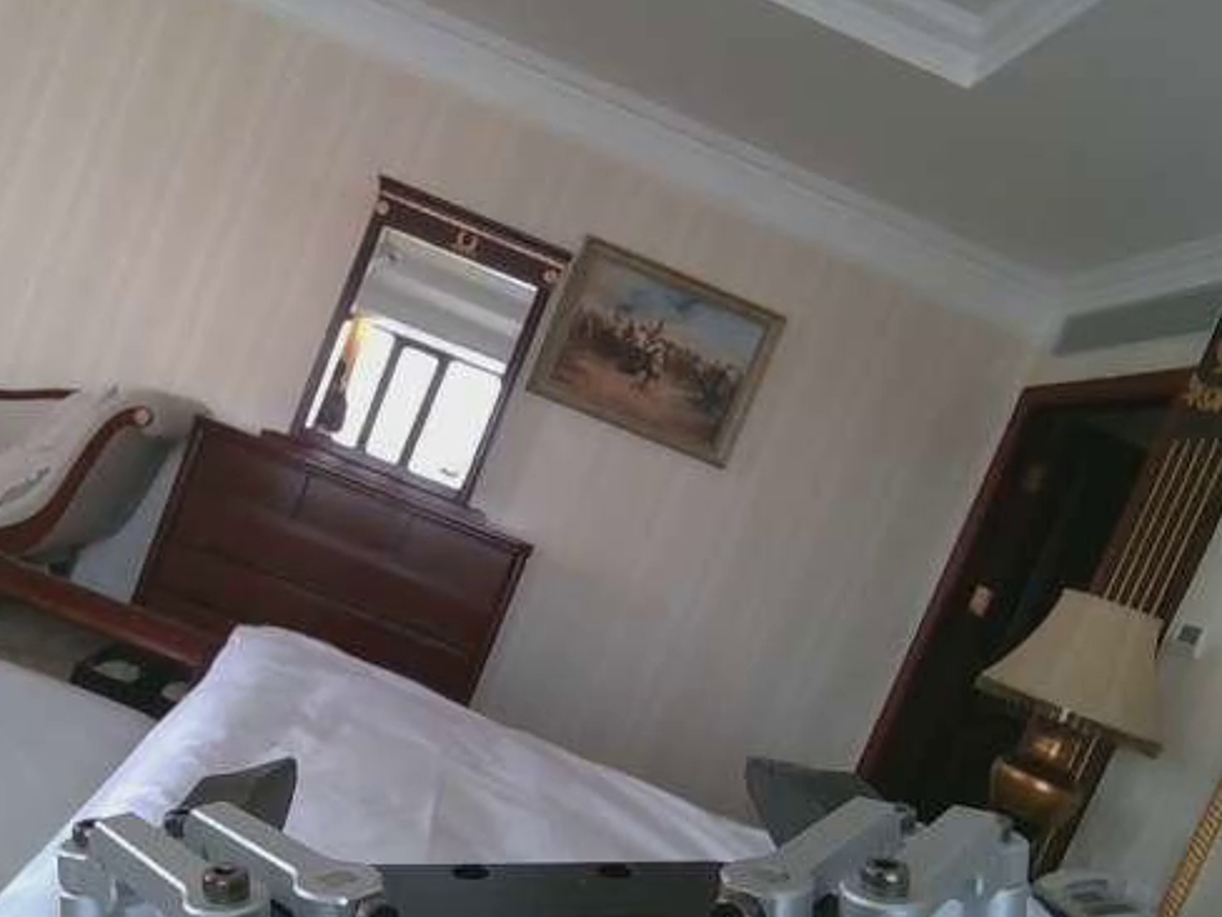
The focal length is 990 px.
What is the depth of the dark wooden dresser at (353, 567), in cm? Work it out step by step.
Physical span ≈ 114.7 cm
Endpoints: (167, 506), (502, 617)
Apparent span = sqrt((502 - 167)^2 + (617 - 506)^2) = 353 px
Depth = focal length * physical span / apparent span = 990 * 114.7 / 353 = 321.7 cm
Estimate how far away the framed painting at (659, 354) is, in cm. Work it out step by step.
Physical span ≈ 79.9 cm
Endpoints: (555, 311), (752, 392)
Apparent span = sqrt((752 - 555)^2 + (392 - 311)^2) = 213 px
Depth = focal length * physical span / apparent span = 990 * 79.9 / 213 = 371.4 cm
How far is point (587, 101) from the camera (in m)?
3.57
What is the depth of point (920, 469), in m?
3.77
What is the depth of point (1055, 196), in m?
3.10
